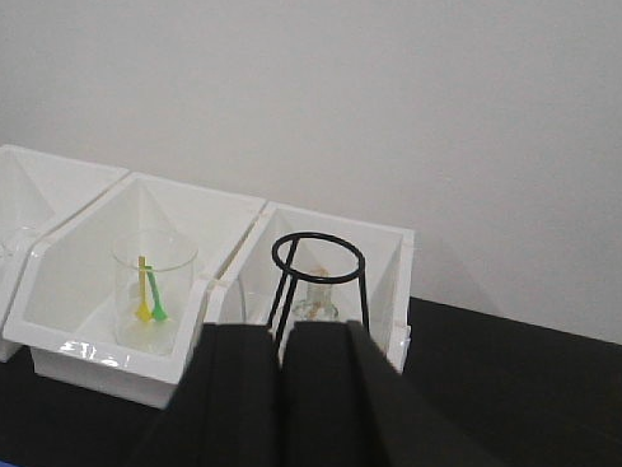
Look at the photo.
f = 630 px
<question>How far away does the spot at column 459, row 311 sit from the point where this was shot in metres? No need to be exact.</question>
<answer>0.73 m</answer>
<question>i need the depth for the spot at column 319, row 82
(Unit: metres) No need to be exact.</question>
<answer>0.66 m</answer>
<question>Give me the depth of the spot at column 489, row 466. (Unit: metres) No need to be exact.</question>
<answer>0.08 m</answer>
<question>Tell me the distance from the viewpoint to the spot at column 48, row 122. (Unit: metres) No need to be exact.</question>
<answer>0.75 m</answer>
<question>Camera distance of the spot at column 569, row 122 in metres? No need to be exact.</question>
<answer>0.63 m</answer>
<question>Could you estimate how far the spot at column 274, row 54 is from the camera in metres? No need to be exact.</question>
<answer>0.65 m</answer>
